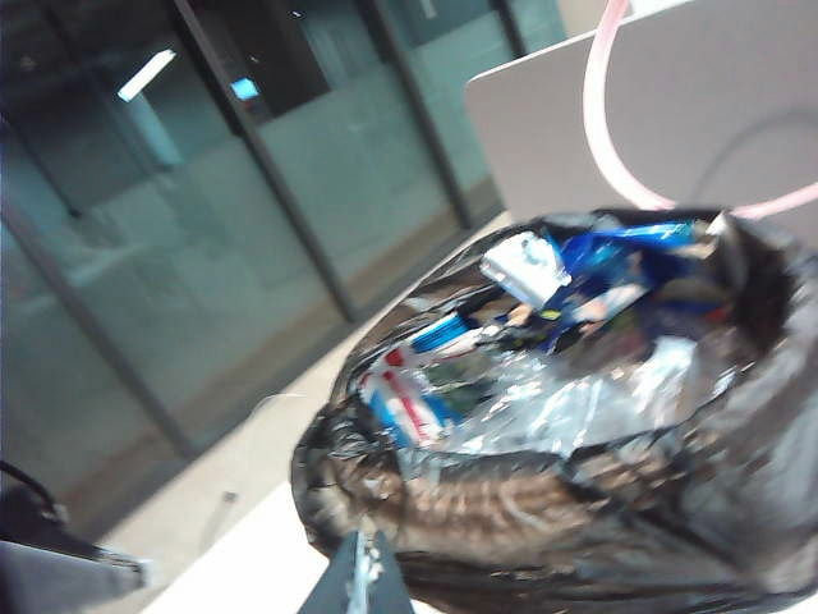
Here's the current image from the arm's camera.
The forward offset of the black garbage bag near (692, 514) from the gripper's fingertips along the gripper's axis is 7.0 cm.
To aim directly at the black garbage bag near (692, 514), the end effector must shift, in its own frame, down.
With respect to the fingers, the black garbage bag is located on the right.
